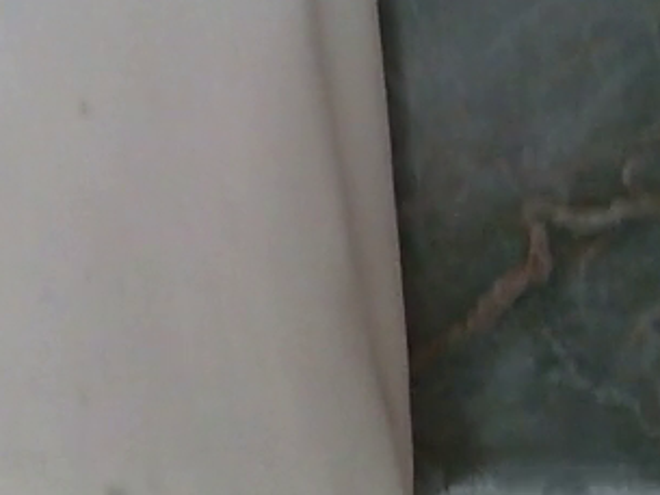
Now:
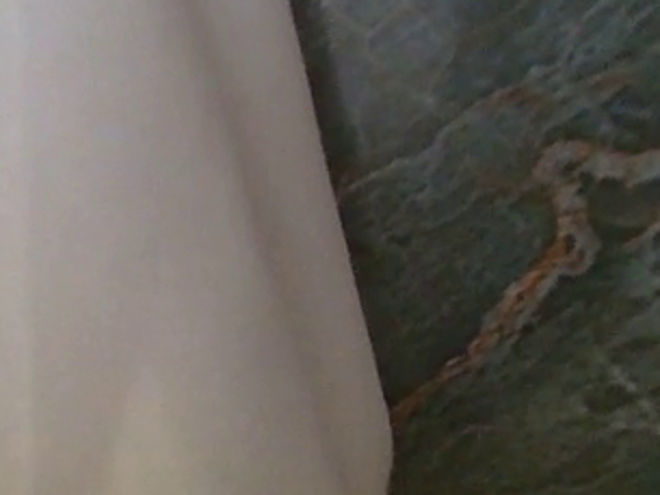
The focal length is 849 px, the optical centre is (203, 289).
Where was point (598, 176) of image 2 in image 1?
[556, 221]
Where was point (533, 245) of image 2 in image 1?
[514, 258]
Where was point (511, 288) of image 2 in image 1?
[498, 283]
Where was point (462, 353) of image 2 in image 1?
[463, 321]
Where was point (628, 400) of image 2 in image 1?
[561, 364]
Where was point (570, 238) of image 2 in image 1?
[536, 257]
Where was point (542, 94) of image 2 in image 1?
[529, 169]
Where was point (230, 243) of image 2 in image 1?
[328, 230]
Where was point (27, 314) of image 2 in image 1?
[196, 258]
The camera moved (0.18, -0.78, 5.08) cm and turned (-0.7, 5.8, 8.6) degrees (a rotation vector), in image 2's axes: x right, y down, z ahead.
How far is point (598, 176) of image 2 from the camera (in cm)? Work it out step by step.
Same point in image 1: (556, 221)
Lens distortion: small
Without the rotation = (556, 221) rotated by (0.7, -5.8, -8.6) degrees = (445, 169)
Disparity in x = 445 - 598 = -153 px
Pixels from centre = 445 - 203 = 242 px
Depth = (focal length * move right - pixels from centre * move ahead) / disparity = (849 * 0.18 - 242 * 5.08) / (-153) = (152.82 - 1229.36) / (-153) = -1076.54 / (-153) = 7.0 cm
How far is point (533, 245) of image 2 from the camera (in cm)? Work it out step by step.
Same point in image 1: (514, 258)
Lens distortion: small
Without the rotation = (514, 258) rotated by (0.7, -5.8, -8.6) degrees = (412, 210)
Disparity in x = 412 - 533 = -121 px
Pixels from centre = 412 - 203 = 209 px
Depth = (focal length * move right - pixels from centre * move ahead) / disparity = (849 * 0.18 - 209 * 5.08) / (-121) = (152.82 - 1061.72) / (-121) = -908.9 / (-121) = 7.5 cm
